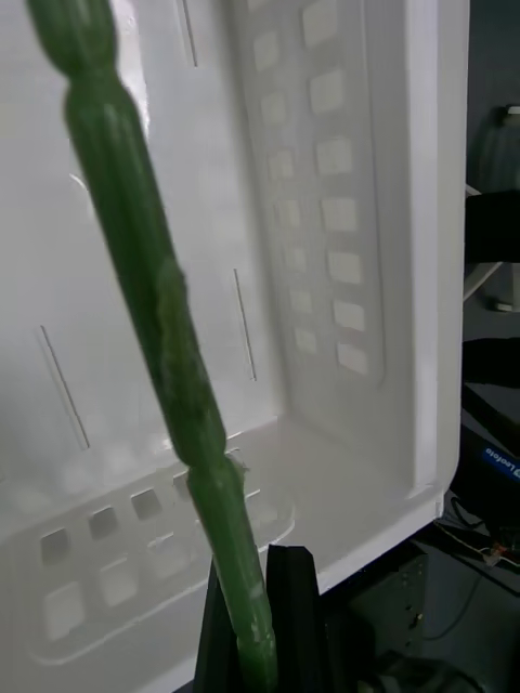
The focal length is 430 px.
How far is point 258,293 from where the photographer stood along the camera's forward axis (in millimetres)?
258

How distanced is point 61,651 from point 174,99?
0.827 feet

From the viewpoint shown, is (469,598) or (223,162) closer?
(223,162)

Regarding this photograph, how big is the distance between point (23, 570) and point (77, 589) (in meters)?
0.035

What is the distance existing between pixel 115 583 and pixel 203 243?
0.576ft

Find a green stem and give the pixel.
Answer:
[151, 283]

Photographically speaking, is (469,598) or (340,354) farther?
(469,598)

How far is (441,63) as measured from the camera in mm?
150

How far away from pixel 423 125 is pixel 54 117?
154 mm

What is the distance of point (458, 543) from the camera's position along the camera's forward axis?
0.624 metres

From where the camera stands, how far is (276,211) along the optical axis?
0.761 ft

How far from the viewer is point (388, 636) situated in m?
1.589

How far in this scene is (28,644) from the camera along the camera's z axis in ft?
0.580

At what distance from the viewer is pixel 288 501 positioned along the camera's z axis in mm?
229

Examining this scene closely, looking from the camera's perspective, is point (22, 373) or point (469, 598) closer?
point (22, 373)

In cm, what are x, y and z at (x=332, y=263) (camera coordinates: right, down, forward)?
(3.8, -4.2, 21.0)

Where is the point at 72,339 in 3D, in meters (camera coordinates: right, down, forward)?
(-0.092, -0.004, 0.215)

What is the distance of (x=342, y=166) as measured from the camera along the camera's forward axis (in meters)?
0.183
